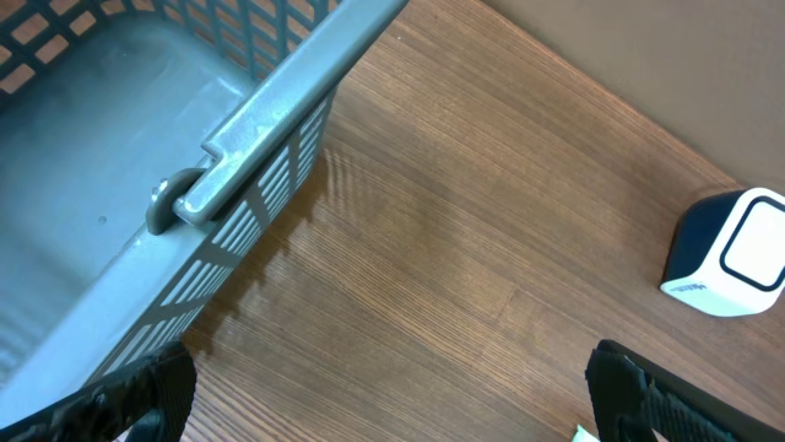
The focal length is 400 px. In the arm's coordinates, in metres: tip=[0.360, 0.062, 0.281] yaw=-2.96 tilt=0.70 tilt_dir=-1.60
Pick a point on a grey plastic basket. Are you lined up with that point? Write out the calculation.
Grey plastic basket: at (131, 74)
Going straight down, the gripper lands at: (336, 326)
Error right in the picture ≈ -0.198 m
Error up in the picture ≈ 0.221 m
Picture right, in the arm's axes = (cos(yaw), sin(yaw)) = (cos(-2.96), sin(-2.96)) = (-0.984, -0.181)
Picture up, in the arm's axes = (-sin(yaw), cos(yaw)) = (0.181, -0.984)
Move = error right × picture right + error up × picture up = -0.198 × (-0.984, -0.181) + 0.221 × (0.181, -0.984) = (0.235, -0.182) m
Target = tip + move = (0.360, 0.062) + (0.235, -0.182) = (0.595, -0.120) m
Distance to move = √(0.235² + (-0.182)²) = 0.297 m
Lined up (within 0.02 m)? 0.297 ≥ 0.02, so no
